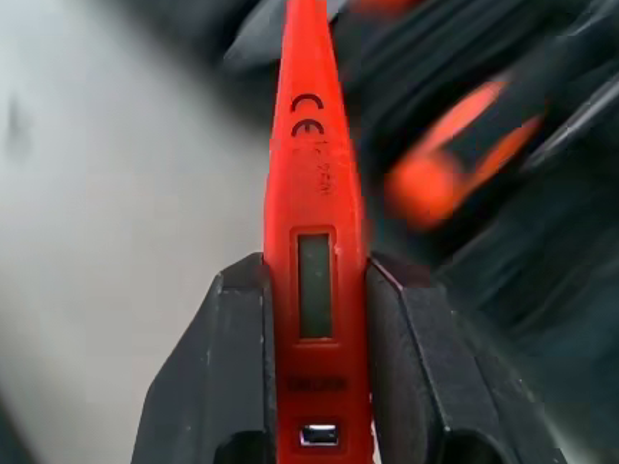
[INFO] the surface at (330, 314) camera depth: 8.7 cm.
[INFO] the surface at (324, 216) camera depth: 9.0 cm.
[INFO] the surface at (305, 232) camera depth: 9.0 cm.
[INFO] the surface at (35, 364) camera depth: 15.0 cm.
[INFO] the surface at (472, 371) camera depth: 6.6 cm.
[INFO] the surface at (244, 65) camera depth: 17.0 cm.
